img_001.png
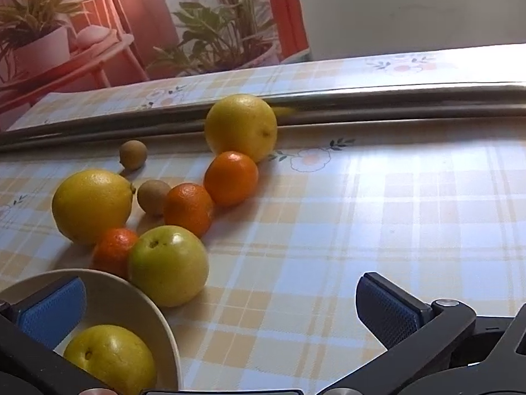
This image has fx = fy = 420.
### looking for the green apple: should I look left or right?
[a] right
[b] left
b

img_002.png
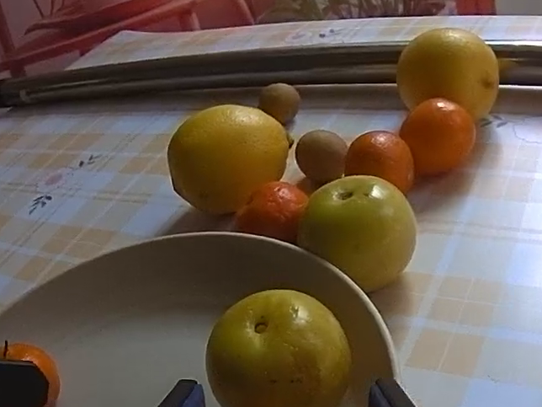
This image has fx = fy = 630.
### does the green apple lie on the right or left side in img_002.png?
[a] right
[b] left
a

